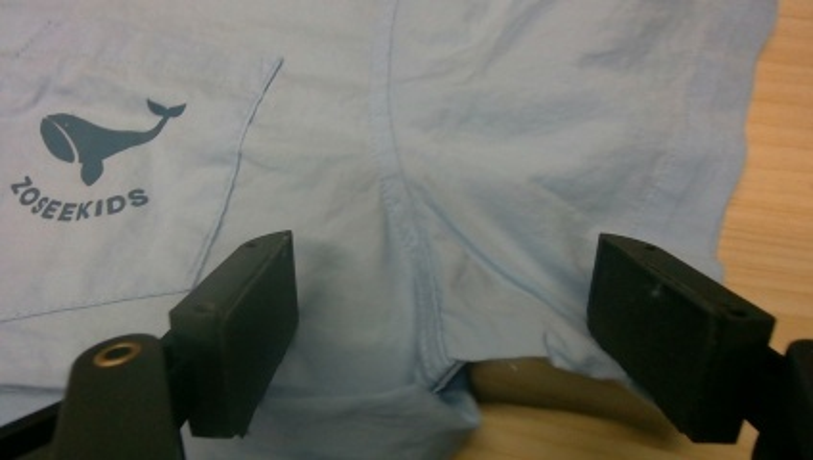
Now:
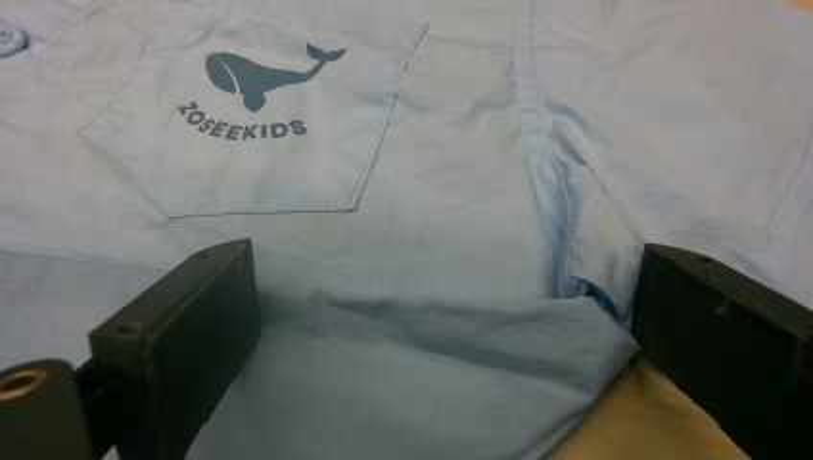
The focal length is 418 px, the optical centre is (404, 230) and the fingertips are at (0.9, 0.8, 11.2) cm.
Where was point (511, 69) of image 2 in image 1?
[365, 114]
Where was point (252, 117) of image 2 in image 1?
[87, 192]
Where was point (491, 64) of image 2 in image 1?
[345, 109]
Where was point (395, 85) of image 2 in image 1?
[240, 141]
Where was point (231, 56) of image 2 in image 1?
[68, 118]
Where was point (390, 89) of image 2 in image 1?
[234, 146]
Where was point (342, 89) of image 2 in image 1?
[186, 148]
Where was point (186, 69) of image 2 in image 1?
[20, 138]
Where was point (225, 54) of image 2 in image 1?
[62, 116]
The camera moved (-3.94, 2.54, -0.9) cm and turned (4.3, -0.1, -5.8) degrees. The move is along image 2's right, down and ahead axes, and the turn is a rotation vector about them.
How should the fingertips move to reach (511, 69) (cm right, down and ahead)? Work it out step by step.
Same point in image 1: (365, 114)
Lens distortion: small
Corrected for the turn = (365, 114) rotated by (-4.3, 0.1, 5.8) degrees = (377, 144)
Parallax in x = 377 - 511 = -134 px
Pixels from centre = 377 - 404 = -27 px
Depth = (focal length * move right - pixels from centre * move ahead) / parallax = (418 * (-3.94) - (-27) * (-0.9)) / (-134) = (-1646.92 - 24.3) / (-134) = -1671.22 / (-134) = 12.5 cm
Right of the camera = (x - centre x) * depth / focal length = (511 - 404) * 12.5 / 418 = 3.2 cm
Down from the camera = (y - centre y) * depth / focal length = (69 - 230) * 12.5 / 418 = -4.8 cm
From the fingertips = (right, down, depth) - fingertips = (3.2, -4.8, 12.5) - (0.9, 0.8, 11.2) = (2.3, -5.6, 1.3) cm
Is that point where the fingertips would close? no
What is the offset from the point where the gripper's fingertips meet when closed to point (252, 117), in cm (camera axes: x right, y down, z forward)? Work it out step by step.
Same point in image 1: (87, 192)
Lens distortion: small
Corrected for the turn = (87, 192) rotated by (-4.3, 0.1, 5.8) degrees = (94, 192)
Parallax in x = 94 - 252 = -158 px
Pixels from centre = 94 - 404 = -310 px
Depth = (focal length * move right - pixels from centre * move ahead) / parallax = (418 * (-3.94) - (-310) * (-0.9)) / (-158) = (-1646.92 - 279) / (-158) = -1925.92 / (-158) = 12.2 cm
Right of the camera = (x - centre x) * depth / focal length = (252 - 404) * 12.2 / 418 = -4.4 cm
Down from the camera = (y - centre y) * depth / focal length = (117 - 230) * 12.2 / 418 = -3.3 cm
From the fingertips = (right, down, depth) - fingertips = (-4.4, -3.3, 12.2) - (0.9, 0.8, 11.2) = (-5.3, -4.1, 1.0) cm
Is that point where the fingertips would close? no
